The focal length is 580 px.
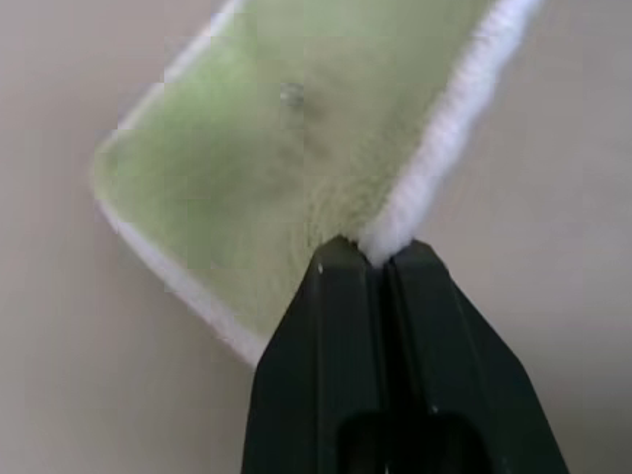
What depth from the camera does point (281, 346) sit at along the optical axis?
0.070m

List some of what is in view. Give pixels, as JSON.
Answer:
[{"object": "towel", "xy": [304, 98]}]

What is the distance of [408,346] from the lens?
6.8cm

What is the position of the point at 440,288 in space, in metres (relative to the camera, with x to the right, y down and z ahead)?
(0.016, 0.007, 0.075)

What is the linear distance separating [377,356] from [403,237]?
27 millimetres

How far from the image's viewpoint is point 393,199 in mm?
97

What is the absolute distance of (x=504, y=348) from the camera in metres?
0.070

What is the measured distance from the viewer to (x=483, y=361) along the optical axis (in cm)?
6.7

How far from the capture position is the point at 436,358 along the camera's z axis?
0.066 metres

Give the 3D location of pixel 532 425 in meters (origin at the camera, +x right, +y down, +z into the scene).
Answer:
(0.023, 0.020, 0.062)

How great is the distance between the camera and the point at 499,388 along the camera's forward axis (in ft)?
0.212

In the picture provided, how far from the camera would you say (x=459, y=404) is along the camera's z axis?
2.45 inches

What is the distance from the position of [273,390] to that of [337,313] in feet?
0.040
